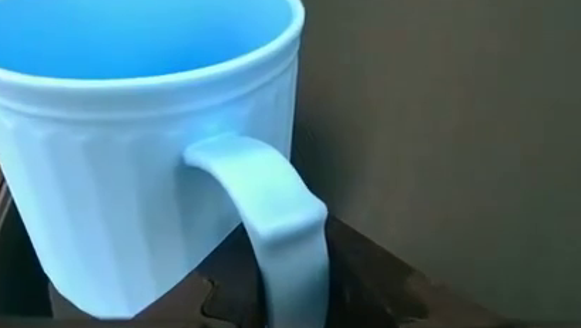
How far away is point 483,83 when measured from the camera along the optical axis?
0.587 ft

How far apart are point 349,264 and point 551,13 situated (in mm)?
154

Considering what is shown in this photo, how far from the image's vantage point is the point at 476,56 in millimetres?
182

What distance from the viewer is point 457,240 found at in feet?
0.545

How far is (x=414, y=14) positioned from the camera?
0.192m

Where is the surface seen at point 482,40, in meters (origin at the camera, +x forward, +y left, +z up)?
(0.183, -0.074, 0.048)

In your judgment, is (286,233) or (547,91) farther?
(547,91)

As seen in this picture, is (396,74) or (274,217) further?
(396,74)

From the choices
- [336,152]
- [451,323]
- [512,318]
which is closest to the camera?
[451,323]

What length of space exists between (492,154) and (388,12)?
7.1 centimetres

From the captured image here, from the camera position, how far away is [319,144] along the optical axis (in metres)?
0.185

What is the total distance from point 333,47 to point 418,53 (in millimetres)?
34

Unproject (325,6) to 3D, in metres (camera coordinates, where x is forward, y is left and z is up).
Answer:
(0.200, -0.015, 0.069)

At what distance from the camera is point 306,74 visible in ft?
0.635

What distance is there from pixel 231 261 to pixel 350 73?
0.424 feet

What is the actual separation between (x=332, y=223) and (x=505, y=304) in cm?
9.3

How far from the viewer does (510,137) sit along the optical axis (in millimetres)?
172

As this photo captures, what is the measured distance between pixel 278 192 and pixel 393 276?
0.078 feet

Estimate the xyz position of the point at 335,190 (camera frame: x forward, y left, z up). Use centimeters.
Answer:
(17.9, -1.7, -1.0)

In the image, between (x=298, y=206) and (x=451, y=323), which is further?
(x=298, y=206)

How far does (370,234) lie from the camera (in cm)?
17.2

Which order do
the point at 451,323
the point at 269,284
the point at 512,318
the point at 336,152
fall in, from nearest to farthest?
the point at 451,323, the point at 269,284, the point at 512,318, the point at 336,152

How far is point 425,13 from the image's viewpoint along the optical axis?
0.626 ft
